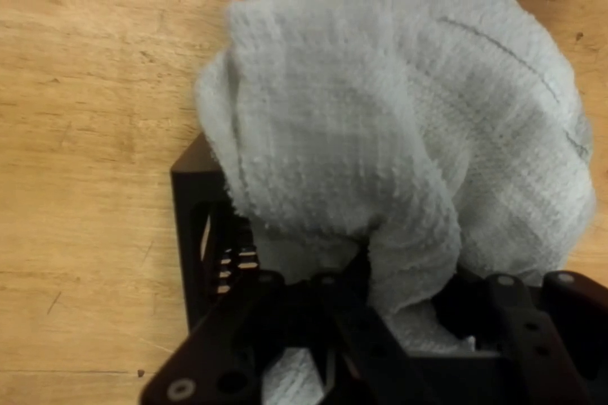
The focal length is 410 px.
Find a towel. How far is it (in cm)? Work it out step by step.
Position in the image: (454, 116)
Endpoints: (225, 176), (590, 176)
Span in the image = 590 − 225 = 365 px
Physical span ≈ 11.9 cm
Depth = focal length × physical span / span in the image = 410 × 11.9 / 365 = 13.4 cm
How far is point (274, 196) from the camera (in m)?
0.126
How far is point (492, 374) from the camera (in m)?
0.086
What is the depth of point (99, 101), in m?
0.241
